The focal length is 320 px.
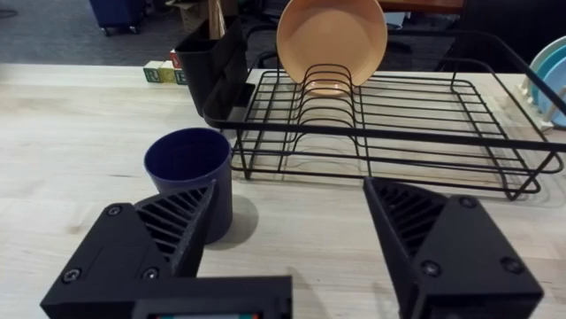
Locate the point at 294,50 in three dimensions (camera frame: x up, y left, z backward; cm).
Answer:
(17.5, -1.4, -54.1)

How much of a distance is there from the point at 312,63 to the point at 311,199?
0.269 meters

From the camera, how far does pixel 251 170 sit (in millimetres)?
406

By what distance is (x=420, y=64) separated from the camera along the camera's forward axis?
2594 millimetres

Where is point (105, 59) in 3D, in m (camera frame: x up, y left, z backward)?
(0.832, 1.584, -2.825)

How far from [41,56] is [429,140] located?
360.4 centimetres

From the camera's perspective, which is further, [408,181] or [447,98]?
[447,98]

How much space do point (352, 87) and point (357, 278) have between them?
12.95 inches

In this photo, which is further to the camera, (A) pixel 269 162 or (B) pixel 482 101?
(B) pixel 482 101

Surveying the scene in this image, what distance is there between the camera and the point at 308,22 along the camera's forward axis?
20.56 inches

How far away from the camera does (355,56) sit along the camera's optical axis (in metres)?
0.539

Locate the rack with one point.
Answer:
(389, 125)

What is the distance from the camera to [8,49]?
303.4cm

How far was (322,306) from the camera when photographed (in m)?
0.285

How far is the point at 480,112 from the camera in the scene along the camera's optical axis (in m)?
0.520

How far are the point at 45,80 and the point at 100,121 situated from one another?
0.750 feet

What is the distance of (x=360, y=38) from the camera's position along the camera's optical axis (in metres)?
0.527

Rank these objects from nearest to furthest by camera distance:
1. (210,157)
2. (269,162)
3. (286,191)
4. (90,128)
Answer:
1. (210,157)
2. (286,191)
3. (269,162)
4. (90,128)
